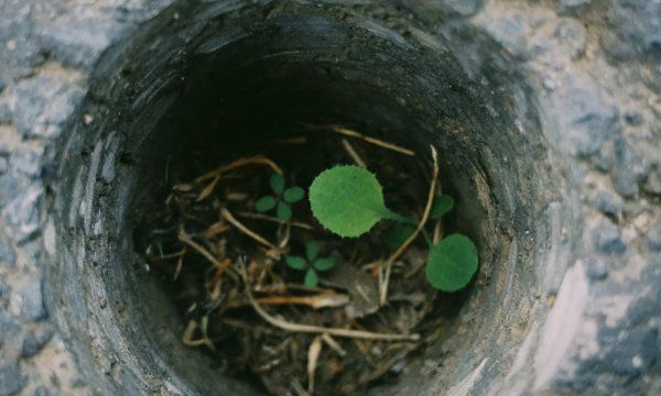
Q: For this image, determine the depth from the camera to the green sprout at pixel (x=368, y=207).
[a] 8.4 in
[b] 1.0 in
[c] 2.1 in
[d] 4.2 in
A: a
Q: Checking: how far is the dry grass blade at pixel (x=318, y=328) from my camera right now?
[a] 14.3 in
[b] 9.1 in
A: b
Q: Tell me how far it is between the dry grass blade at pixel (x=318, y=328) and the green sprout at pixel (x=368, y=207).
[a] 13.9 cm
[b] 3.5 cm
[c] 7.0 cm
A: b
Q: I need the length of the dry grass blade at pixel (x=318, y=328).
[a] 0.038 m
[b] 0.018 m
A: a
